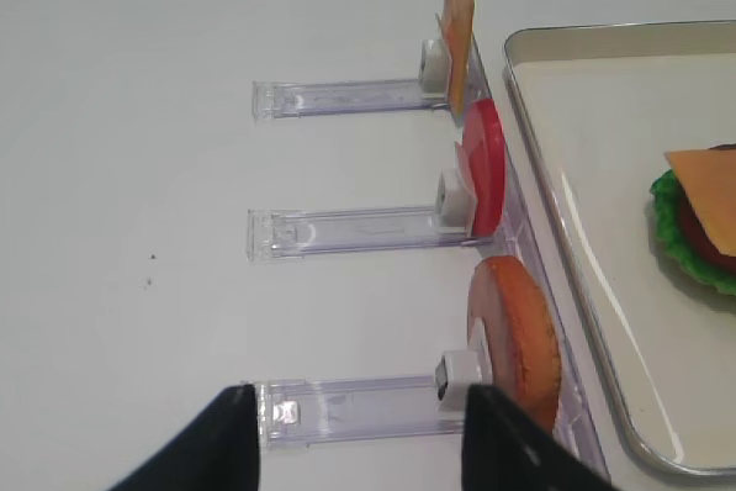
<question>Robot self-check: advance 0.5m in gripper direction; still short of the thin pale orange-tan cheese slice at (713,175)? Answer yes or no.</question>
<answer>no</answer>
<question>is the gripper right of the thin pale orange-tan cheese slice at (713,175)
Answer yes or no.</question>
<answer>no</answer>
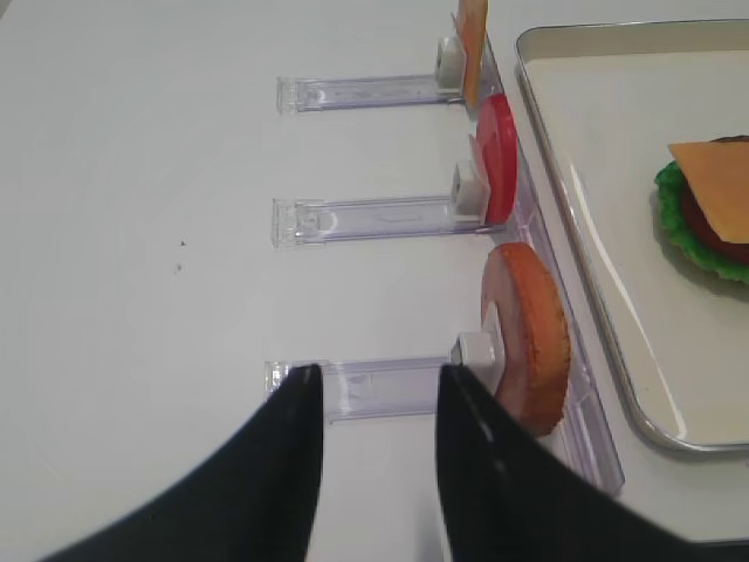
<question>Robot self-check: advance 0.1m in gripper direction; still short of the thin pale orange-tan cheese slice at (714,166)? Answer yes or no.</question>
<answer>yes</answer>
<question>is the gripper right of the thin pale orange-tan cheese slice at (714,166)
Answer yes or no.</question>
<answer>no</answer>
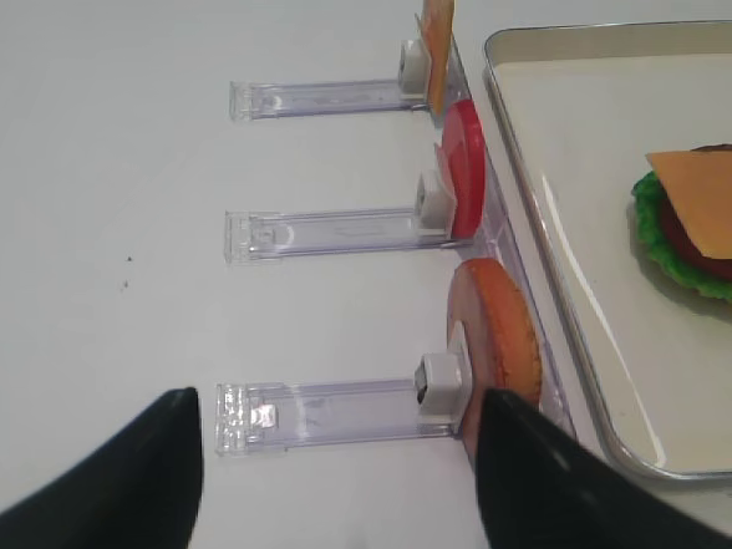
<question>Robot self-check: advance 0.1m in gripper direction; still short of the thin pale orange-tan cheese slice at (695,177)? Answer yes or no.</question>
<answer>yes</answer>
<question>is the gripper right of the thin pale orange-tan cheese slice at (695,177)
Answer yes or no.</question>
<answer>no</answer>
